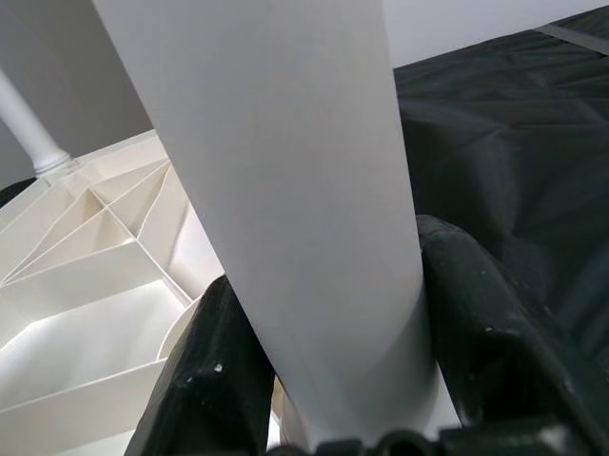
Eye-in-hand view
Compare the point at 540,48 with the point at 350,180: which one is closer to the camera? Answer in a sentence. Of the point at 540,48 and the point at 350,180, the camera is closer to the point at 350,180.
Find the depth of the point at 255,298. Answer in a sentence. The camera sees the point at 255,298 at a depth of 61 mm.
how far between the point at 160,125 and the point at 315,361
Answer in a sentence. The real-world distance between the point at 160,125 and the point at 315,361 is approximately 44 mm.
